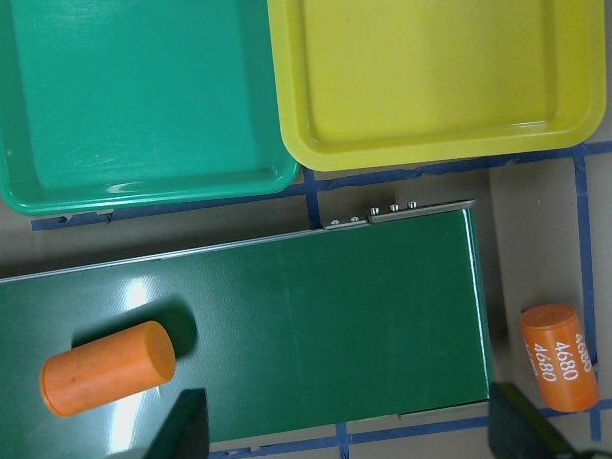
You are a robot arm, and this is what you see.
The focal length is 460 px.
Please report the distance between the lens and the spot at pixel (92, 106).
39.5cm
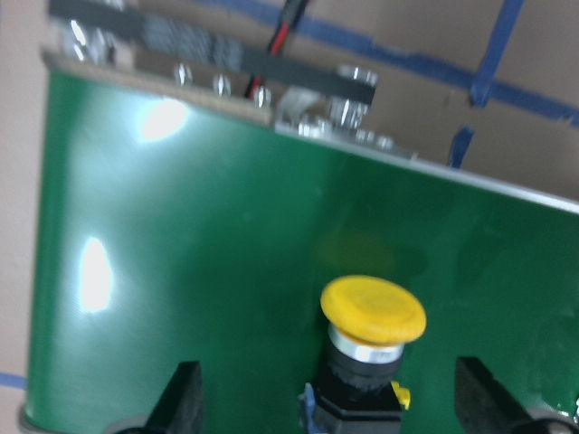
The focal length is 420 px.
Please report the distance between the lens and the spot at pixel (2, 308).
24.1cm
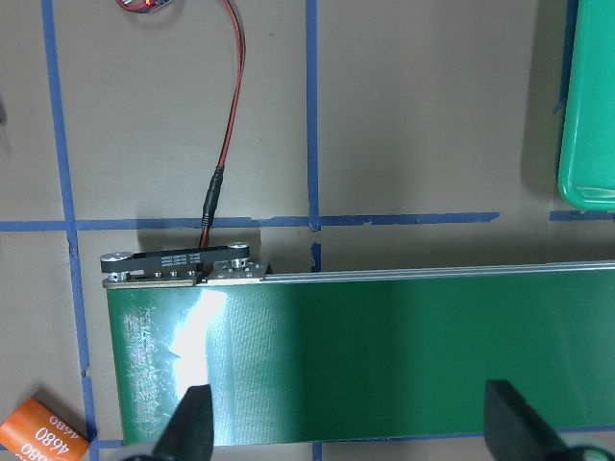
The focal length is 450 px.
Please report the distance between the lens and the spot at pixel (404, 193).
44.0cm
